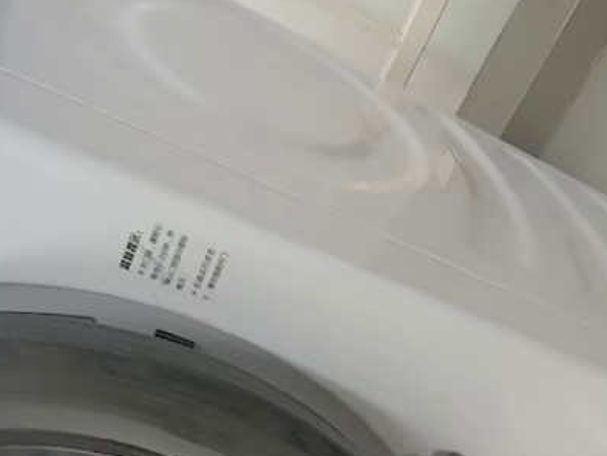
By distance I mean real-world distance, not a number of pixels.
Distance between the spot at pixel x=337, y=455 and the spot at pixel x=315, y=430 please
2.0 centimetres
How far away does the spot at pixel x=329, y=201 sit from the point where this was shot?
47.0 centimetres
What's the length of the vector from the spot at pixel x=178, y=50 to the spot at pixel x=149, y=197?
21.8 centimetres
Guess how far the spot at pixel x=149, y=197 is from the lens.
38.9 centimetres
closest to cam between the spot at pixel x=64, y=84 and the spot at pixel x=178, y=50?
The spot at pixel x=64, y=84
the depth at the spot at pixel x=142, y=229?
39.2 centimetres
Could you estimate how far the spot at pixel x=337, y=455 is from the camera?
39.5 centimetres
